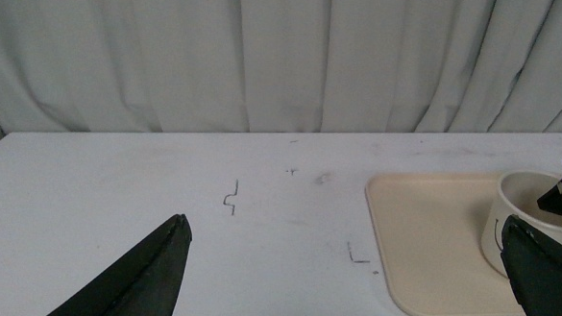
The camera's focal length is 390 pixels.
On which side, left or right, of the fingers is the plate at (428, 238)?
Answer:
right
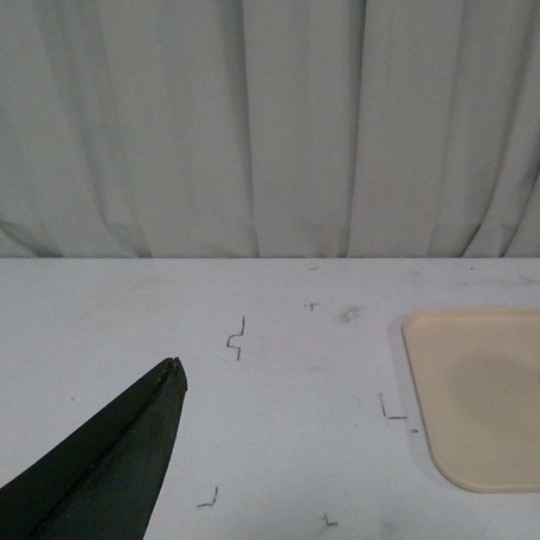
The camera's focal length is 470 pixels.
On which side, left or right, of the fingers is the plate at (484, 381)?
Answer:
right
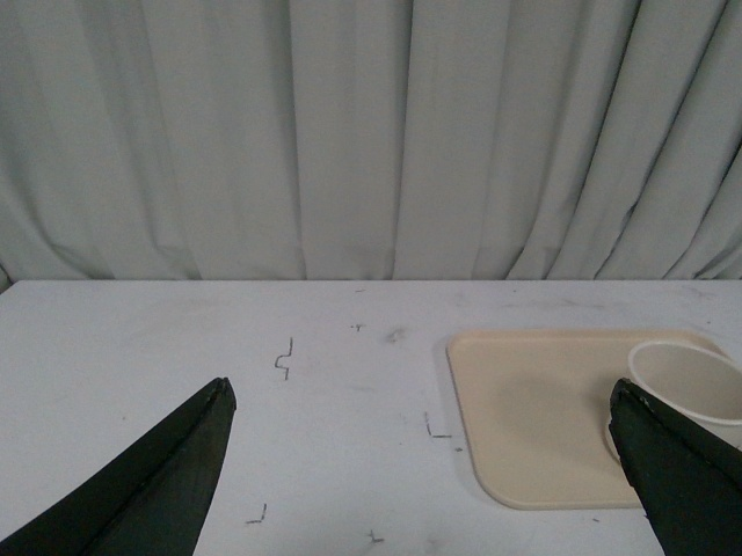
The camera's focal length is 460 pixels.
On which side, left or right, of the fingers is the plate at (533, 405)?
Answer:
right
